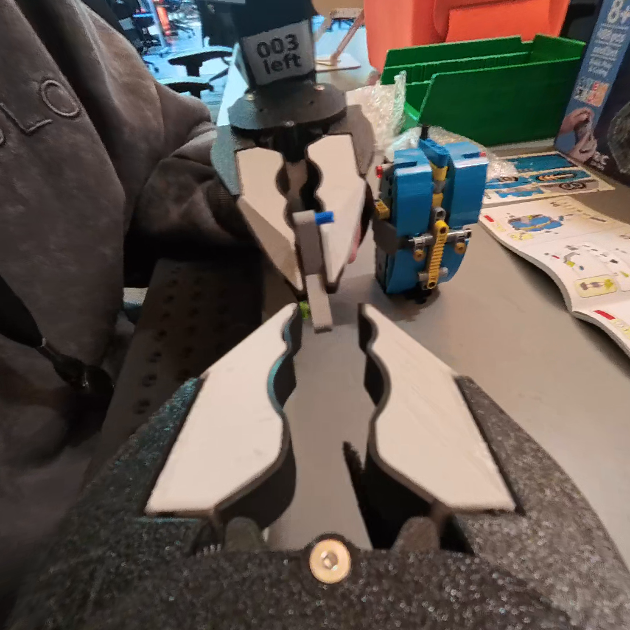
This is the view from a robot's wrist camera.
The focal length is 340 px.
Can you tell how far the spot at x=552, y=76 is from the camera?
roughly 486 mm

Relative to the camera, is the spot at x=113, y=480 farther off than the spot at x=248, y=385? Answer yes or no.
no

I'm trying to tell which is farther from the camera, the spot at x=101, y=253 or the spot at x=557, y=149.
the spot at x=557, y=149

